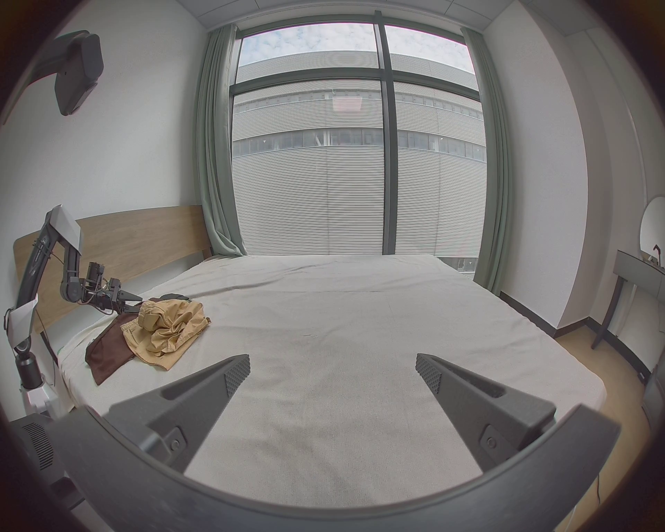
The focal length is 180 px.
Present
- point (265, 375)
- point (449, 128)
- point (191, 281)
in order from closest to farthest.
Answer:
point (265, 375) → point (191, 281) → point (449, 128)

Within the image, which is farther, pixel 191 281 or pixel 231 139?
pixel 231 139

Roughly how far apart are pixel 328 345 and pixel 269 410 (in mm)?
230

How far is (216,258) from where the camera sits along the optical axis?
1.356m

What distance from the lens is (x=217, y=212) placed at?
130.9 cm

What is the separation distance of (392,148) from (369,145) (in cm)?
21.0

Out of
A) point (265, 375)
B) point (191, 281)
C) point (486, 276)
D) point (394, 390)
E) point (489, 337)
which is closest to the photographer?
point (394, 390)

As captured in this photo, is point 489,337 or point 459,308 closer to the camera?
point 489,337

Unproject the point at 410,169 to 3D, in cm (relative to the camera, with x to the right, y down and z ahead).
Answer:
(63.7, -78.0, 127.3)

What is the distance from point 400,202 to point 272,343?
1.359 meters

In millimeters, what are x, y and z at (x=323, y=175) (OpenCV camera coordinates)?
(-70, -748, 1377)

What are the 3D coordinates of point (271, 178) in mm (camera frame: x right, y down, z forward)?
(-508, -737, 1370)

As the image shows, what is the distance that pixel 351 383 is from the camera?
1.152ft

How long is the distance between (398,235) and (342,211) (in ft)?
1.651

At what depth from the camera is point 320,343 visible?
481 millimetres

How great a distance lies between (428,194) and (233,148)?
1721 mm

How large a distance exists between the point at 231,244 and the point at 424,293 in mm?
1463

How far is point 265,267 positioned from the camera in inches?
45.60

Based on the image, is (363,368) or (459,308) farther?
(459,308)

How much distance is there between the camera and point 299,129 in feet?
4.132

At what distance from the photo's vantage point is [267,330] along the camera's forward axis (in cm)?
53.5

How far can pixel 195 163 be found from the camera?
120.8 centimetres

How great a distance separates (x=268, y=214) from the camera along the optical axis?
1453 mm
